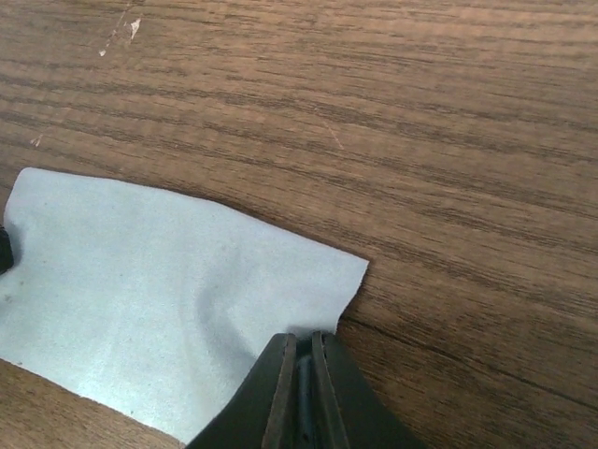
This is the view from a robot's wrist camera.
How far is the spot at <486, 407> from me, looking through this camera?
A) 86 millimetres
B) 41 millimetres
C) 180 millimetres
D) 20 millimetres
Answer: A
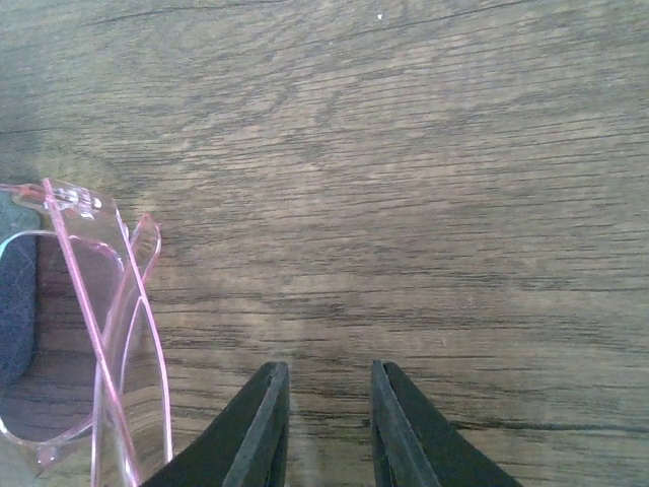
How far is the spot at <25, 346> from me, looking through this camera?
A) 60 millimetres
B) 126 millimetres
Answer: B
